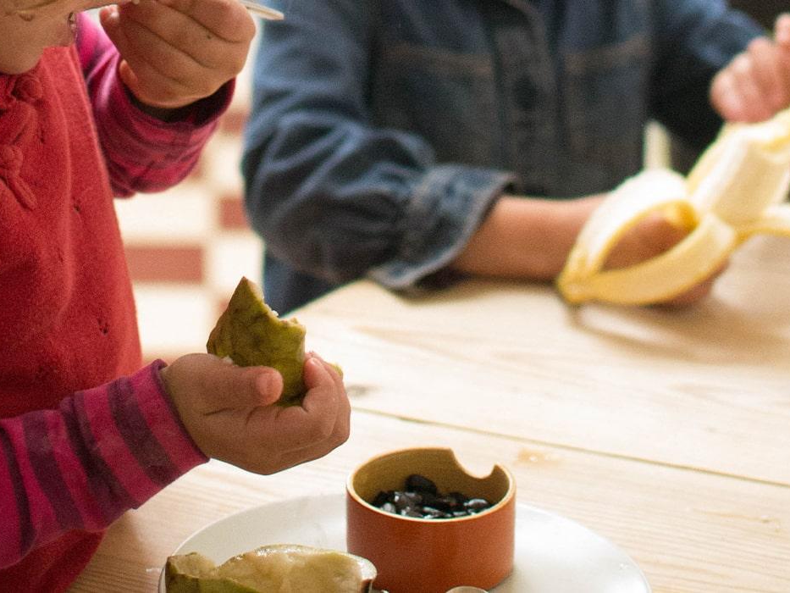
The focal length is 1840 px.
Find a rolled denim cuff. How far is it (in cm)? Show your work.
Location: (440, 223)
Edges: (387, 287), (484, 169)
Span in pixels = √((484 - 387)² + (287 - 169)²) = 153 px
Physical span ≈ 8.7 cm
Depth = focal length · physical span / span in pixels = 1840 · 8.7 / 153 = 104.6 cm
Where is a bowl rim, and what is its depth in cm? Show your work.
Location: (459, 466)
Edges: (347, 481), (515, 489)
Span in pixels = √((515 - 347)² + (489 - 481)²) = 168 px
Physical span ≈ 6.3 cm
Depth = focal length · physical span / span in pixels = 1840 · 6.3 / 168 = 69.0 cm
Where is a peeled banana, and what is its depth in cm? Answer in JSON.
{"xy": [709, 216], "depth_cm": 99.4}
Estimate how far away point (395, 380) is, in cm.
88.7
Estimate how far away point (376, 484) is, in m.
0.712
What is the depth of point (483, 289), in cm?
103.4
